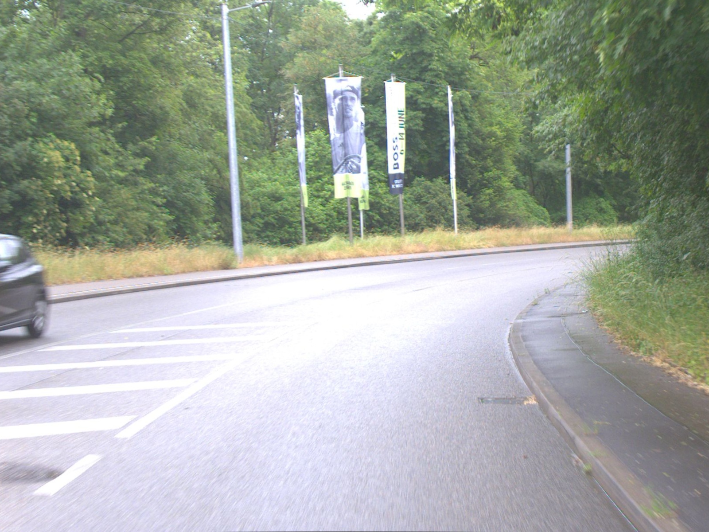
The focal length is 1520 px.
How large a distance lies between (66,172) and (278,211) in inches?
1019

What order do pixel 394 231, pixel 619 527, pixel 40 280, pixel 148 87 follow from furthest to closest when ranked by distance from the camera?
pixel 394 231, pixel 148 87, pixel 40 280, pixel 619 527

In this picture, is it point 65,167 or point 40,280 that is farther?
point 65,167

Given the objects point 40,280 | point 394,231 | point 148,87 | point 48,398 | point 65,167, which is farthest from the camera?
point 394,231

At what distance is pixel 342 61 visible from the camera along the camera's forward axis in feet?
250

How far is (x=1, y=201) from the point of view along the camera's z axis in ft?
139

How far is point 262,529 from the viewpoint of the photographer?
7.83 m

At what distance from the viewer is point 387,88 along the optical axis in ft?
258

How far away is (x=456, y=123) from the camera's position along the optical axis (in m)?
79.0

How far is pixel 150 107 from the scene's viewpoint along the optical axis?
57.3 meters

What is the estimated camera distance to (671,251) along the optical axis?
26.7 metres

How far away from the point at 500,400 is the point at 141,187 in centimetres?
3657

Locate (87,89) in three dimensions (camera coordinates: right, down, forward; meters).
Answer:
(-7.90, -5.17, 44.79)

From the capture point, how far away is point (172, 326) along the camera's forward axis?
75.5ft

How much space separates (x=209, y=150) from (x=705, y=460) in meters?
49.3

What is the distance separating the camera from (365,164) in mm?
63956

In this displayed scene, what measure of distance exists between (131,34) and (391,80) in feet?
85.2

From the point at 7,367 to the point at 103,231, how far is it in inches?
1205

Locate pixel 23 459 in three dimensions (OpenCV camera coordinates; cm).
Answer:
(-216, 125, 989)

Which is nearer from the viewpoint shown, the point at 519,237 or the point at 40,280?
the point at 40,280

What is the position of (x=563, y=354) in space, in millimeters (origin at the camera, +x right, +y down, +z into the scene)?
(2418, 1007, 17545)

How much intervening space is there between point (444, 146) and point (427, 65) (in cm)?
437

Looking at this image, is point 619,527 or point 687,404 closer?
point 619,527
